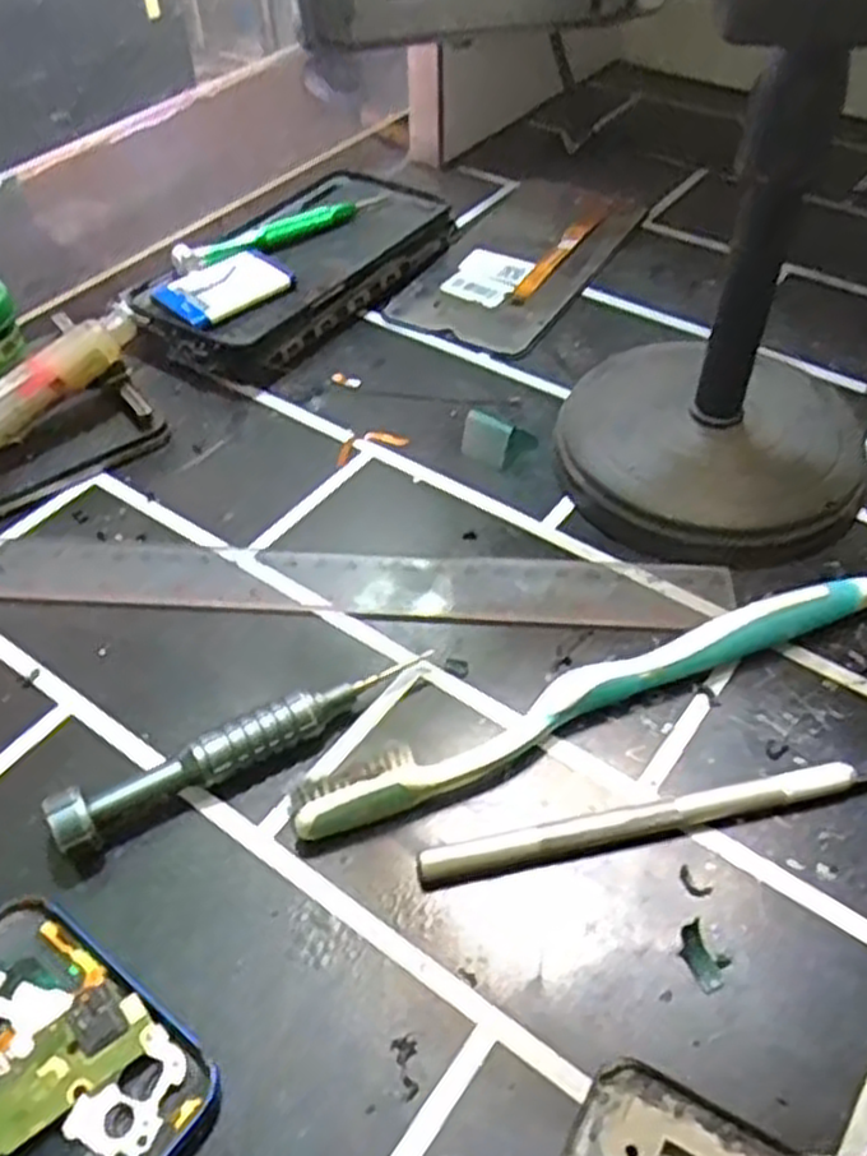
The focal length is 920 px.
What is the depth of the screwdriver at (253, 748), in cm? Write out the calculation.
Opposite edges: (51, 839), (428, 652)
True span parallel to the image plane ≈ 11.6 cm
Span in the image = √((428 − 51)² + (839 − 652)²) = 421 px
Depth = focal length × true span ÷ span in the image = 920 × 11.6 ÷ 421 = 25.3 cm
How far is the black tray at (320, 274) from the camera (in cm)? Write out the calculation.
Opposite edges: (168, 361), (438, 197)
True span parallel to the image plane ≈ 14.4 cm
Span in the image = √((438 − 168)² + (361 − 197)²) = 316 px
Depth = focal length × true span ÷ span in the image = 920 × 14.4 ÷ 316 = 41.9 cm
